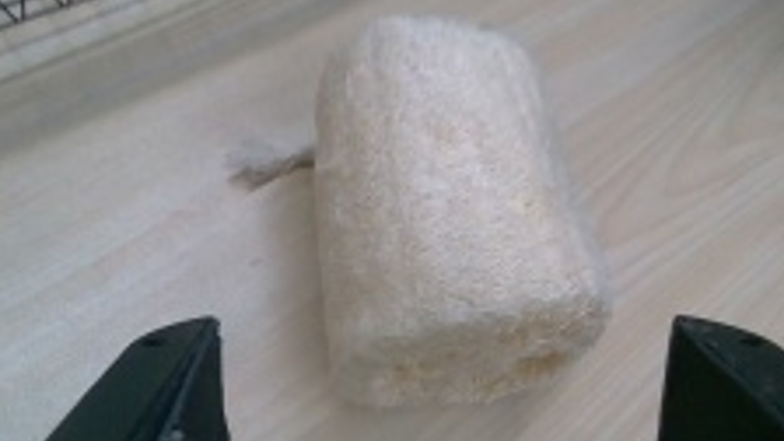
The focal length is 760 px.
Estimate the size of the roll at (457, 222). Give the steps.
Real span: about 9.1 cm
Endpoints: (441, 17), (472, 401)
Span in pixels = sqrt((472 - 441)^2 + (401 - 17)^2) = 385 px
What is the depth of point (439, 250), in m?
0.15
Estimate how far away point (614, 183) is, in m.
0.25
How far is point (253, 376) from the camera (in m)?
0.19
